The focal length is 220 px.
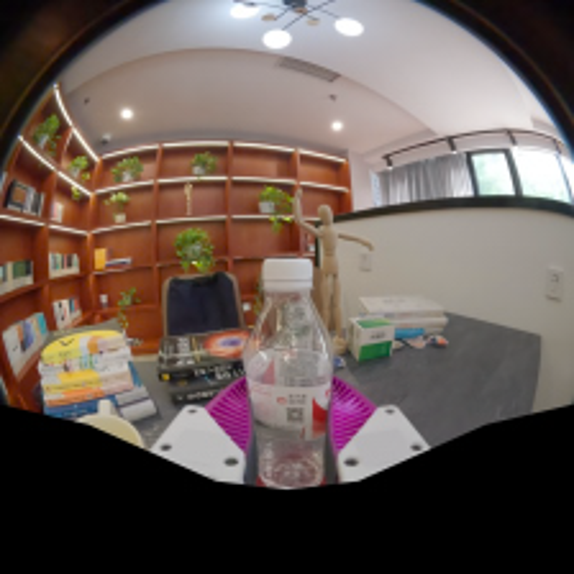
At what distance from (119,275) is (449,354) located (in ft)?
8.745

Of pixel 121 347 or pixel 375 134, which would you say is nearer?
pixel 121 347

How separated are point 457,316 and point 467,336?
0.204m

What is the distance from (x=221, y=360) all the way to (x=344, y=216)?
1.056 metres

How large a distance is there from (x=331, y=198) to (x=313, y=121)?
3.589ft

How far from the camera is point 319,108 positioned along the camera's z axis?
165.1 cm

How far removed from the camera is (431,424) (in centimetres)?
21.3

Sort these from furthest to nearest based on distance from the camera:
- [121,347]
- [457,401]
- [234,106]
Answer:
[234,106]
[121,347]
[457,401]

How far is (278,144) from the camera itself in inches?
86.42

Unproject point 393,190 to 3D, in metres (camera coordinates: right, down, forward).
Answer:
(1.481, -1.341, 2.698)

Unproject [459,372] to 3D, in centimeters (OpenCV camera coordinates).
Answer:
(33.6, 16.9, 31.2)

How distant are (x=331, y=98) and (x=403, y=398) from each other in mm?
2236

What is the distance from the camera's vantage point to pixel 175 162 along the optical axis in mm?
1944

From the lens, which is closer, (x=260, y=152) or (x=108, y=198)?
(x=108, y=198)

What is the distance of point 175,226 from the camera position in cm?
207.4

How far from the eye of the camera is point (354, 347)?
0.451 meters

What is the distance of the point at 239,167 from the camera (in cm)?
224.4

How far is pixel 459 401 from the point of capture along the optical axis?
9.31 inches

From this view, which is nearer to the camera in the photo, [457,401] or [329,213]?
[457,401]

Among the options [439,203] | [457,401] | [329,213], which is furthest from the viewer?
[439,203]

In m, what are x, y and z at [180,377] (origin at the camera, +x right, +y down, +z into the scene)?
(-0.184, 0.157, 0.330)

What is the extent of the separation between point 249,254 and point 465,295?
2.116 meters

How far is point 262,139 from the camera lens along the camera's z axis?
2.238 meters
